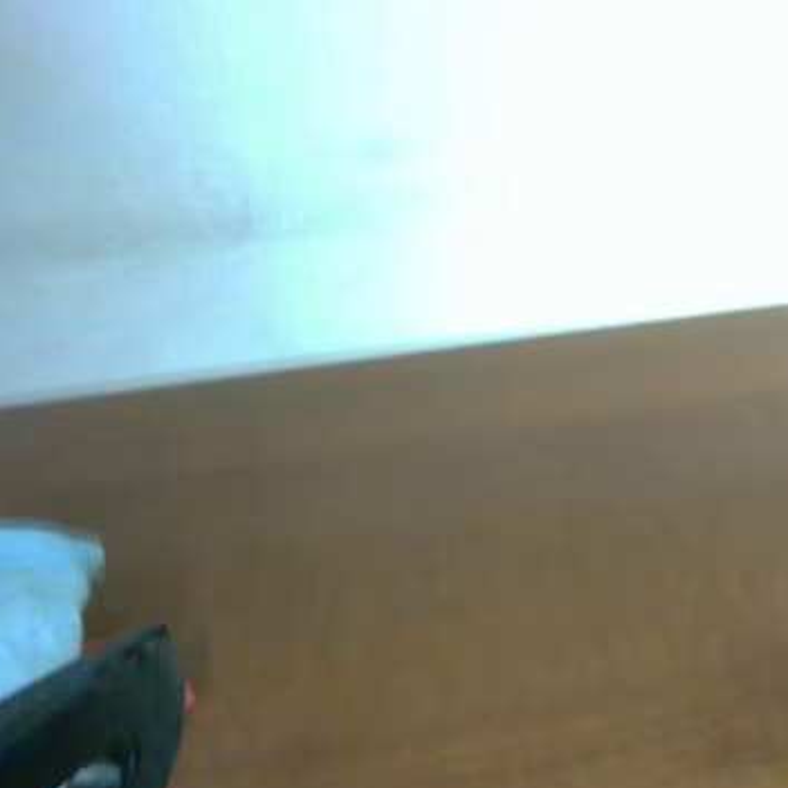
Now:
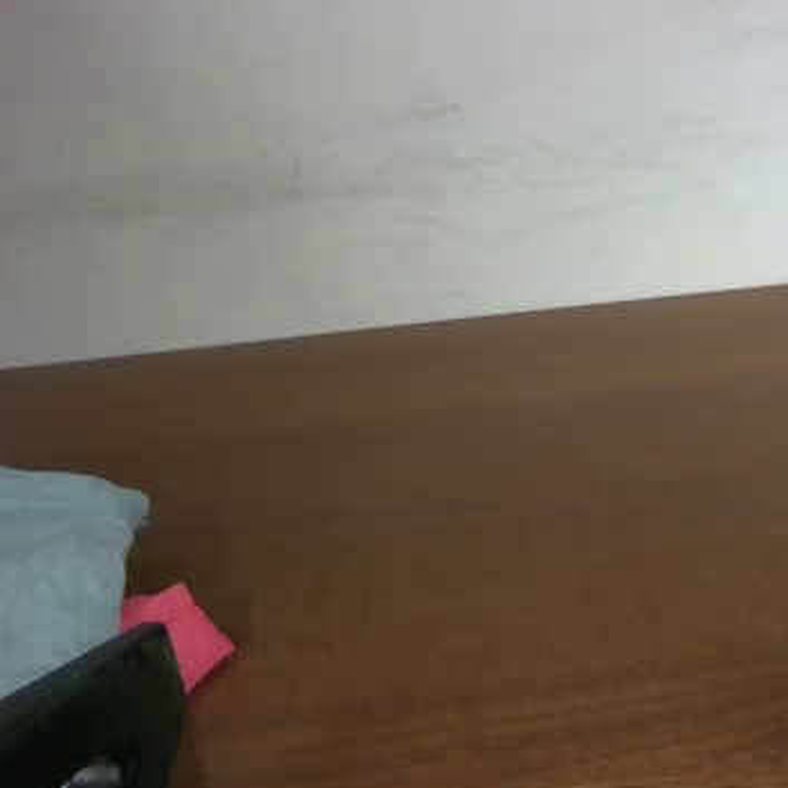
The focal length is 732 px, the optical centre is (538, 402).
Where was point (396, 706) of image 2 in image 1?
[358, 747]
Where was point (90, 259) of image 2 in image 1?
[37, 302]
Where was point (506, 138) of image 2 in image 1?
[453, 176]
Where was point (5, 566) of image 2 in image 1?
out of view
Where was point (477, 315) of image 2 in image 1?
[430, 348]
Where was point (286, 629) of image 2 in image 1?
[247, 675]
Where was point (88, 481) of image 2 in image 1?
[43, 536]
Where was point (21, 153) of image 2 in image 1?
out of view
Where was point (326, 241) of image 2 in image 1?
[278, 279]
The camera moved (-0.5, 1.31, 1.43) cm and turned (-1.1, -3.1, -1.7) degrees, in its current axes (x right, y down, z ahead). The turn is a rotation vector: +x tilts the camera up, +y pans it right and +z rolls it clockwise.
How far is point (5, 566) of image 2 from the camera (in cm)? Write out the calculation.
Match in image 1: out of view, so can't triangulate
Depth ≈ 28.6 cm
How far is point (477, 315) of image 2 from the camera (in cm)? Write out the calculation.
Match in image 1: (430, 348)
Lens distortion: small
With the camera's turn undone = (430, 348) rotated by (1.1, 3.1, 1.7) degrees = (472, 332)
Shift in y = 332 - 315 = 17 px
Pixels from centre = 332 - 402 = -70 px
Depth = (focal length * move down - pixels from centre * move ahead) / shift = (732 * 1.31 - (-70) * 1.43) / 17 = (958.92 - (-100.1)) / 17 = 1059.02 / 17 = 62.3 cm
